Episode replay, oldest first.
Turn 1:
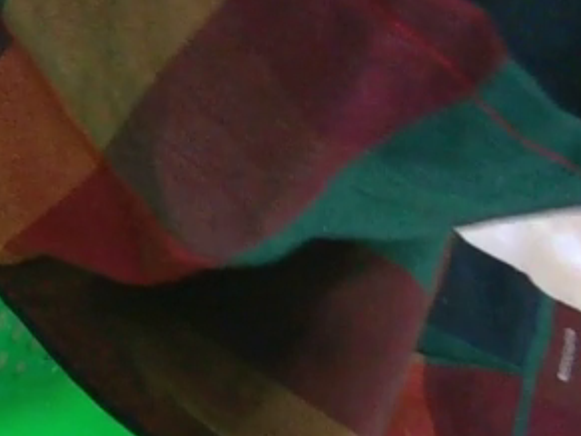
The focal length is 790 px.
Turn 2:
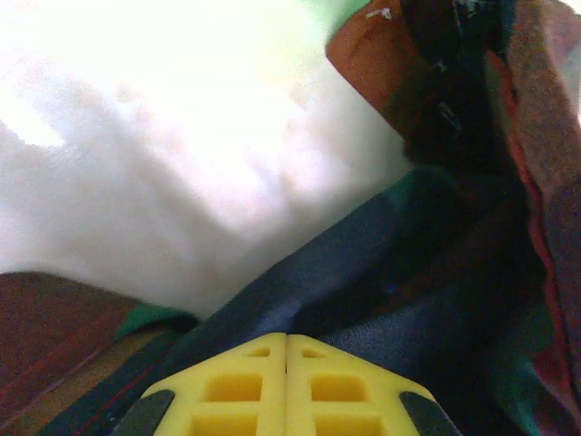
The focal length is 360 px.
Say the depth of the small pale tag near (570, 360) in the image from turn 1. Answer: ~31.8 cm
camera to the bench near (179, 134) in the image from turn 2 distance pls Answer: ~11.6 cm
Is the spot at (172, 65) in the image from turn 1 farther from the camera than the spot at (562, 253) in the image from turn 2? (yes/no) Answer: Yes
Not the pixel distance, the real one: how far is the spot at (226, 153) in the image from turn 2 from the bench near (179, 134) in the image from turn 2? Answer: ~1.6 cm
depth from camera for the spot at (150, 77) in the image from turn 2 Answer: ~11.0 cm
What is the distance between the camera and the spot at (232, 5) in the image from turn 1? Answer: ~11.9 cm
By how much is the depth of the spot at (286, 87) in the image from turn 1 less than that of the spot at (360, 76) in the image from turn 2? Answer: 2.0 cm
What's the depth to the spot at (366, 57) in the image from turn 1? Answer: ~11.3 cm
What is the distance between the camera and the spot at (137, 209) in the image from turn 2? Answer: ~11.2 cm
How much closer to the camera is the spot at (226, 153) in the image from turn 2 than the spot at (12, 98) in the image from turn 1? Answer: 5.3 cm
